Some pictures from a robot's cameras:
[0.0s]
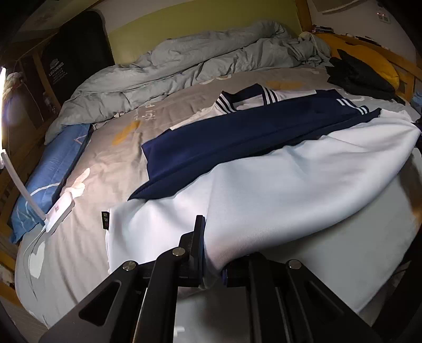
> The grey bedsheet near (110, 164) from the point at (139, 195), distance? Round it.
About 25 centimeters
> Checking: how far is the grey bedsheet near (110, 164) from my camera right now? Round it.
About 36 centimeters
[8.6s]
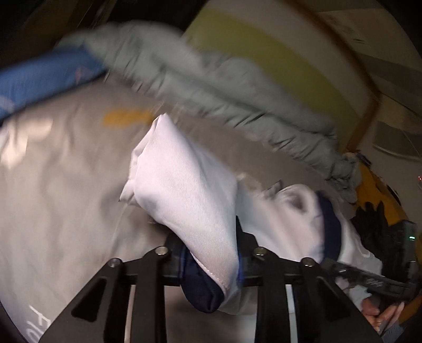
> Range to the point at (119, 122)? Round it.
About 29 centimeters
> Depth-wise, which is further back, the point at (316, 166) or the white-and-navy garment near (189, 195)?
The point at (316, 166)
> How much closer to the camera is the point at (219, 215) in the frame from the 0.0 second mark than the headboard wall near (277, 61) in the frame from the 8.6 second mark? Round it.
61 centimeters
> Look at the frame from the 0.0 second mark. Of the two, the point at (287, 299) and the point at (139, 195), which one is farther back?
The point at (139, 195)
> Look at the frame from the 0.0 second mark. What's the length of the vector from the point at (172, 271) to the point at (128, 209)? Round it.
About 13 centimeters
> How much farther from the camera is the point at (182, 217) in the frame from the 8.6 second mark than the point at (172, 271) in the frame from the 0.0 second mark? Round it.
3 centimeters
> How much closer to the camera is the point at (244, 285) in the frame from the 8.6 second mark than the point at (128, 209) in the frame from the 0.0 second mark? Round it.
10 centimeters
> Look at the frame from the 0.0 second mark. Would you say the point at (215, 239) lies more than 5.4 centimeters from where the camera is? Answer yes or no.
Yes
